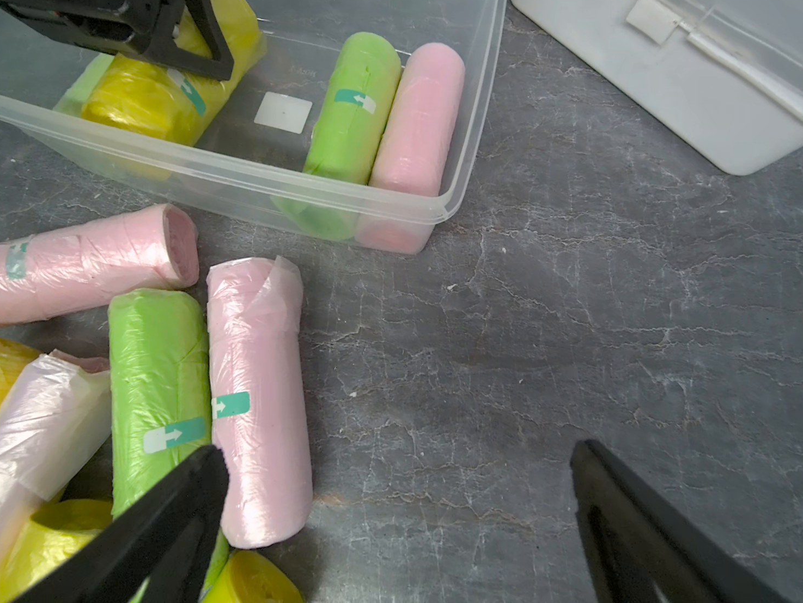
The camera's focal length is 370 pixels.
<question>I need to center on the green roll seen at [365, 79]. Shift left or right? Answer in a sentence.</question>
<answer>The side of the gripper that the green roll seen at [365, 79] is on is the left.</answer>
<question>Would moving the gripper 20 cm in its pointing direction leave it still before the pink roll seen at [41, 277]? (yes/no)</question>
<answer>No</answer>
<question>Is the gripper currently to the right of the storage box seen at [764, 47], so that it must move left? (yes/no)</question>
<answer>No</answer>
<question>Tell me the sideways distance I'd have to cover to line up with the pink roll seen at [41, 277]. Roughly is fine. Answer in a sentence.</question>
<answer>The horizontal offset in the image from the tool tip to the pink roll seen at [41, 277] is 21 cm to the left.</answer>
